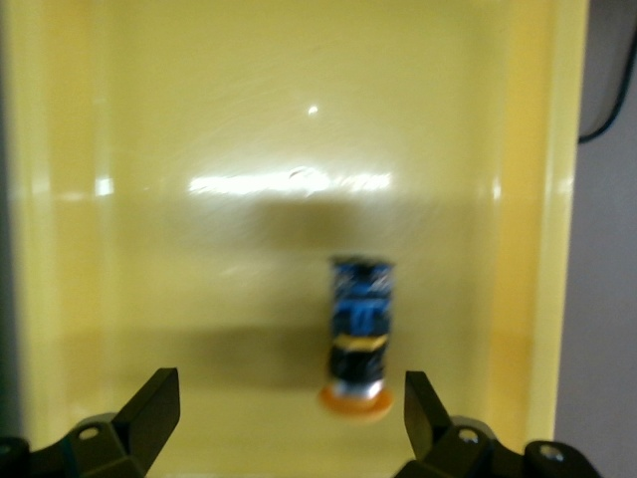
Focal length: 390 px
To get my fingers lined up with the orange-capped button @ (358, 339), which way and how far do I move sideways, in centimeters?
Right 2.8 centimeters

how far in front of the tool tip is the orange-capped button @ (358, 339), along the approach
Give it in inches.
0.4 inches

